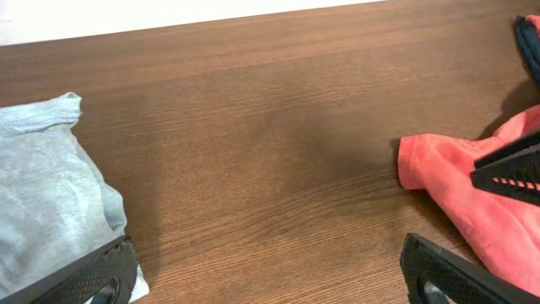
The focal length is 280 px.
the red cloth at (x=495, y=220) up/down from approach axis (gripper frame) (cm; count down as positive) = 11.7
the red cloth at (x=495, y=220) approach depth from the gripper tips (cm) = 15.3
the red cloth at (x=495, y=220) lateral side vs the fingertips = right
